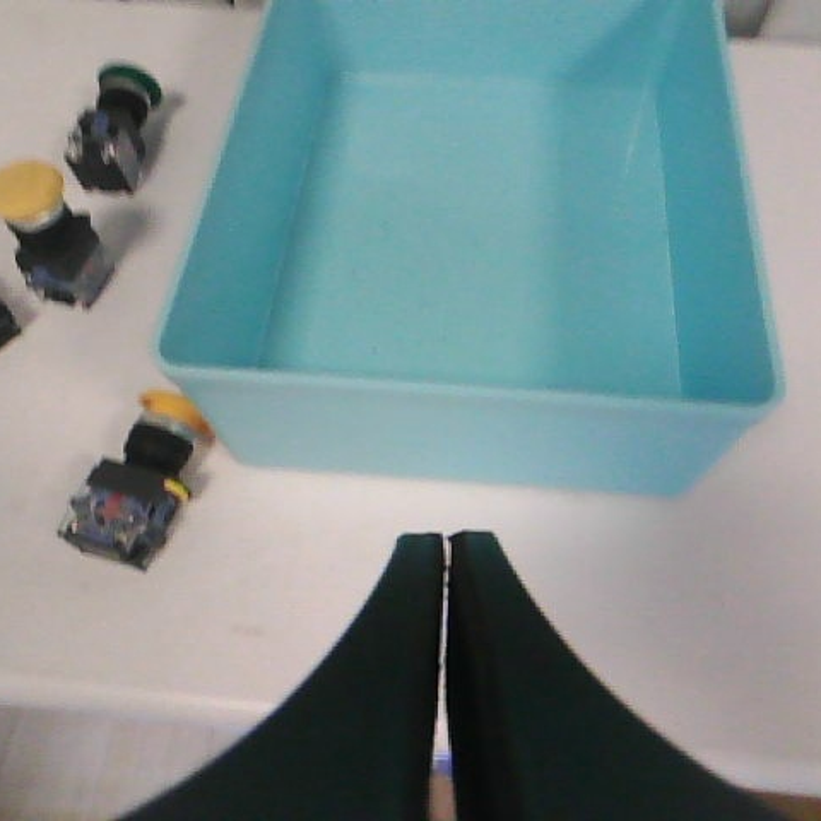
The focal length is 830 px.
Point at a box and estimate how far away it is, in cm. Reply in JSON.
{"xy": [472, 257], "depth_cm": 47.3}
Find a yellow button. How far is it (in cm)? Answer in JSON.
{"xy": [24, 189], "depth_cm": 40.9}
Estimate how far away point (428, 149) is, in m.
0.52
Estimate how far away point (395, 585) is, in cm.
9.6
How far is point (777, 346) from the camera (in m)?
0.32
